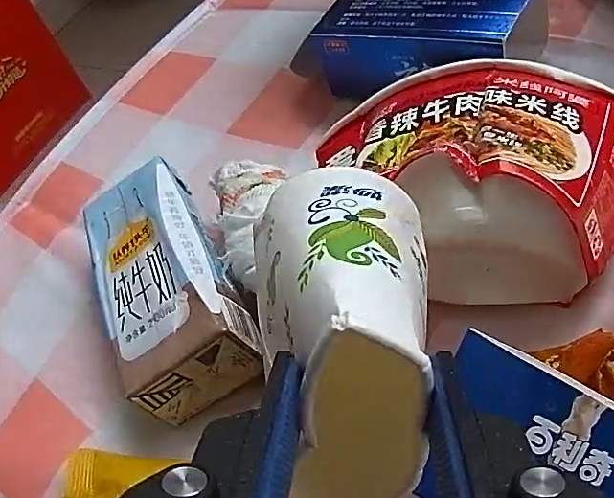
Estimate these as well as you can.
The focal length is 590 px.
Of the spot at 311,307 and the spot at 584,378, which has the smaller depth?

The spot at 311,307

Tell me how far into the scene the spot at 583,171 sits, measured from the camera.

18.0 cm

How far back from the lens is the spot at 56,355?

27.6 cm

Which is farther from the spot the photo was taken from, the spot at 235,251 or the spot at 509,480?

The spot at 235,251

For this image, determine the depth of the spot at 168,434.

23.0 cm

